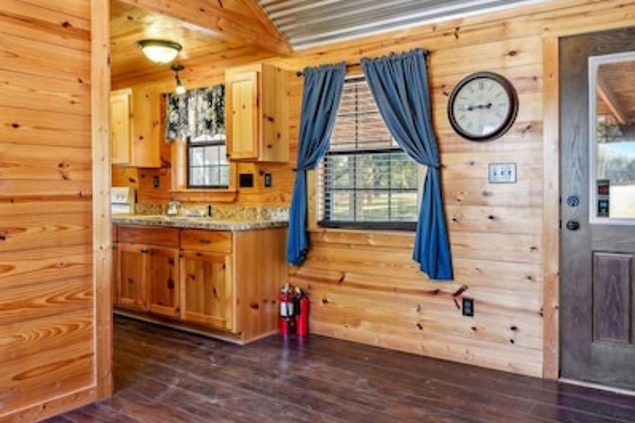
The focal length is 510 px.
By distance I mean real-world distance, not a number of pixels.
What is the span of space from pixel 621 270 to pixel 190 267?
3.05 metres

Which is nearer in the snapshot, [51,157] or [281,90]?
[51,157]

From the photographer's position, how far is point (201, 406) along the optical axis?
2897 mm

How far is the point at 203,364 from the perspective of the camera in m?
3.58

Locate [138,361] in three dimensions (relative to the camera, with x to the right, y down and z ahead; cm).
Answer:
(-123, 103, 365)

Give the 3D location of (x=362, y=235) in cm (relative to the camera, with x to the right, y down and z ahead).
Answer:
(35, 18, 396)

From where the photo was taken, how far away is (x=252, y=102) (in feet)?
13.8

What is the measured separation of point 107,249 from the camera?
9.78 ft

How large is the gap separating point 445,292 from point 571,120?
1.41 m

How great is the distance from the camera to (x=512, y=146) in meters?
3.28

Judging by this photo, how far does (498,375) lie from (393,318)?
2.80 ft

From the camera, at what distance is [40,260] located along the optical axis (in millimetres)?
2723

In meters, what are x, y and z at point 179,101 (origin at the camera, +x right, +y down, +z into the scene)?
(-1.38, -1.11, 5.16)

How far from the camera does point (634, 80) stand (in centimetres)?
288

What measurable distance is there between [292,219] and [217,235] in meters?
0.61

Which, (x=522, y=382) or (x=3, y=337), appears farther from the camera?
(x=522, y=382)

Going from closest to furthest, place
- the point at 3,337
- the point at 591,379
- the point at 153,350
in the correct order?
the point at 3,337 → the point at 591,379 → the point at 153,350

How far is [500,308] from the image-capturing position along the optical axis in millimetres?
3379

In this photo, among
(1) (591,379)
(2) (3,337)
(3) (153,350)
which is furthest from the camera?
(3) (153,350)

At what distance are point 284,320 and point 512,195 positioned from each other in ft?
6.72

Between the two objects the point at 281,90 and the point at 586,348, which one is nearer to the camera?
the point at 586,348

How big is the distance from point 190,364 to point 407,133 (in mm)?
2196

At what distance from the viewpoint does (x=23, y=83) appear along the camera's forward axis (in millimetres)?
2621
